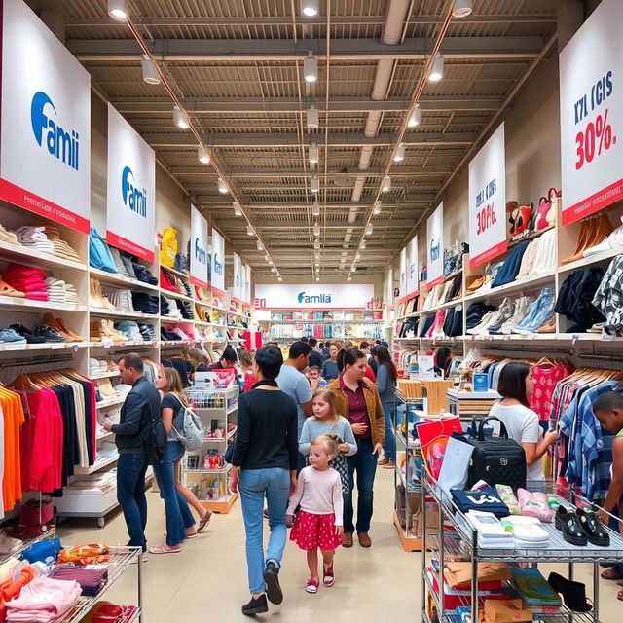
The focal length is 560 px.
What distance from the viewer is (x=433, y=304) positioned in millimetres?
10914

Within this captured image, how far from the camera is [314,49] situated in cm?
640

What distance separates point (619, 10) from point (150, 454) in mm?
4766

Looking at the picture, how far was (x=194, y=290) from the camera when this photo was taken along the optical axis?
1140 cm

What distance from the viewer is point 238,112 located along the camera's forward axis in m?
8.07

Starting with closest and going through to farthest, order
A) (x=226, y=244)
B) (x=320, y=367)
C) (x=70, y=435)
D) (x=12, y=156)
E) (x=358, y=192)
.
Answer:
(x=12, y=156)
(x=70, y=435)
(x=320, y=367)
(x=358, y=192)
(x=226, y=244)

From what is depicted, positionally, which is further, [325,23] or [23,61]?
[325,23]

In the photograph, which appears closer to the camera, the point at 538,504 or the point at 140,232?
the point at 538,504

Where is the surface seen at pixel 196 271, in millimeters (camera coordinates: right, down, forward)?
(-2225, -779, 10773)

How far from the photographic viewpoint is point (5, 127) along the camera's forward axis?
12.9 ft

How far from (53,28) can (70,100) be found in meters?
1.46

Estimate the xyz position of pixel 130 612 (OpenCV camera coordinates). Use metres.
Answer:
(-0.88, 1.48, 2.74)

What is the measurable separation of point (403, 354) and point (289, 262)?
32.1 ft

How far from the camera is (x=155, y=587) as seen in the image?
4023 mm

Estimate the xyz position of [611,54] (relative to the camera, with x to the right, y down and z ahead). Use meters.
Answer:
(2.22, -1.89, 4.12)

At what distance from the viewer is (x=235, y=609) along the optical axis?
12.1ft

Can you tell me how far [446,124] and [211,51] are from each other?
166 inches

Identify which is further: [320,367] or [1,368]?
[320,367]

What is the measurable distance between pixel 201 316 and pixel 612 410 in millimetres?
9433

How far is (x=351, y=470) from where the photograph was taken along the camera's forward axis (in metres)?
4.62

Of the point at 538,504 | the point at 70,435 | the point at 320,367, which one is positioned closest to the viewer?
the point at 538,504

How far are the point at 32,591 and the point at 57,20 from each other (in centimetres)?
578

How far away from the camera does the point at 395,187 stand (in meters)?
12.8
